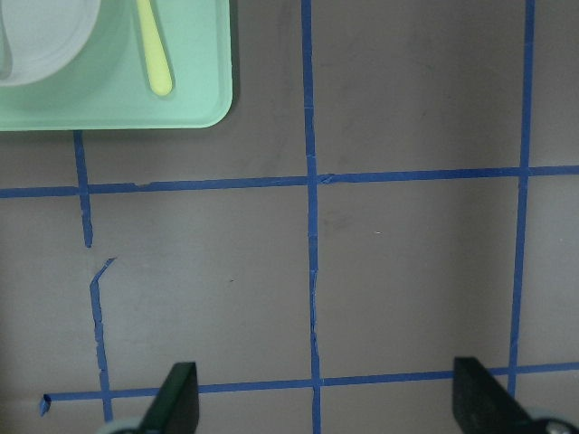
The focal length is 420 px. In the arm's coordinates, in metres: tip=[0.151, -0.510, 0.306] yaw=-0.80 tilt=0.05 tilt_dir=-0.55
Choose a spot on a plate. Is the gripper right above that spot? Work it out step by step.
Plate: pixel (47, 32)
Spot straight below the gripper: (290, 245)
Gap right in the picture ≈ -0.236 m
Gap up in the picture ≈ 0.226 m
Picture right, in the arm's axes = (cos(yaw), sin(yaw)) = (cos(-0.80), sin(-0.80)) = (0.697, -0.717)
Picture up, in the arm's axes = (-sin(yaw), cos(yaw)) = (0.717, 0.697)
Move = gap right × picture right + gap up × picture up = -0.236 × (0.697, -0.717) + 0.226 × (0.717, 0.697) = (-0.002, 0.327) m
Target = tip + move = (0.151, -0.510) + (-0.002, 0.327) = (0.149, -0.183) m
Length of the move = √((-0.002)² + 0.327²) = 0.327 m
Lined up (within 0.02 m)? 0.327 ≥ 0.02, so no
